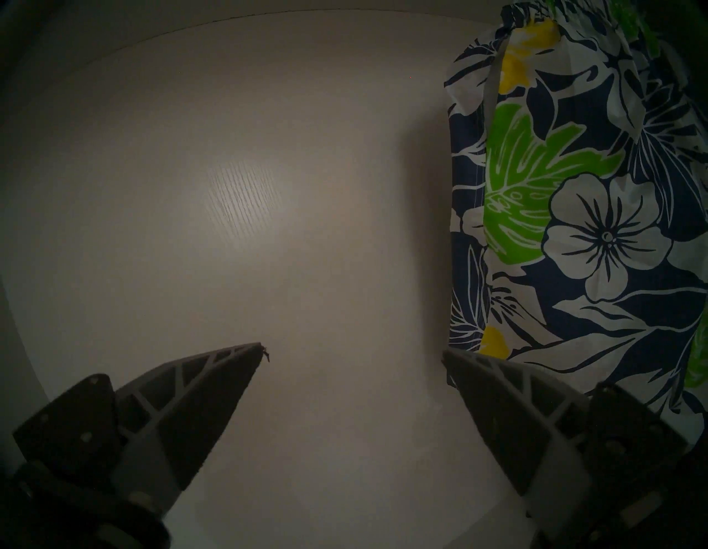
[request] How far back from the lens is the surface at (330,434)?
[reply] 13.0 in
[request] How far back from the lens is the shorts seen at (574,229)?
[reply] 8.8 in
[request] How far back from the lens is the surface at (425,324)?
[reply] 14.9 in
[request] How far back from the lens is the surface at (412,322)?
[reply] 14.6 in
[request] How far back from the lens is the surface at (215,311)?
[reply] 10.9 in
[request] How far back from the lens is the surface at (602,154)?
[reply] 7.6 in
